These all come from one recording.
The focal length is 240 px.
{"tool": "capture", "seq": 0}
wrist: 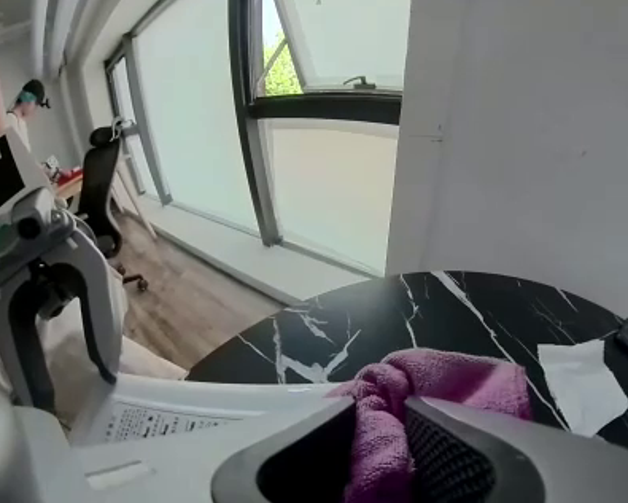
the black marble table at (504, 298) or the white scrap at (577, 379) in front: the white scrap
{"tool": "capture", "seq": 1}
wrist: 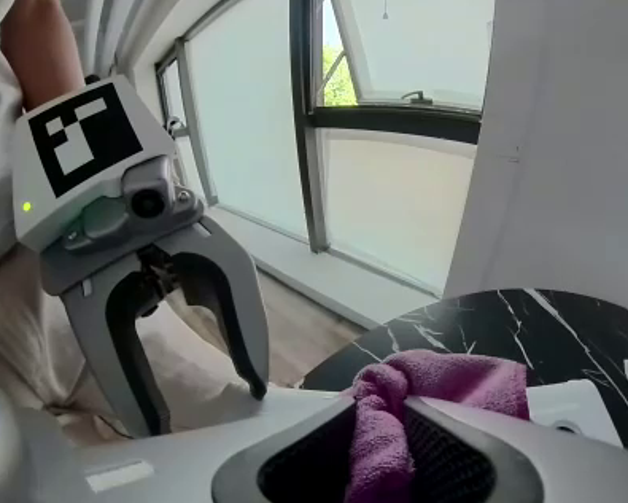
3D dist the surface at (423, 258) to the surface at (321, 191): 680mm
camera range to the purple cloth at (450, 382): 86mm
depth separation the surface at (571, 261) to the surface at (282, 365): 665mm
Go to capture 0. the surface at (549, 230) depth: 379mm
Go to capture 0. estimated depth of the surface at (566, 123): 278mm
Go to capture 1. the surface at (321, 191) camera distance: 1376mm
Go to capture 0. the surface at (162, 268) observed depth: 1749mm
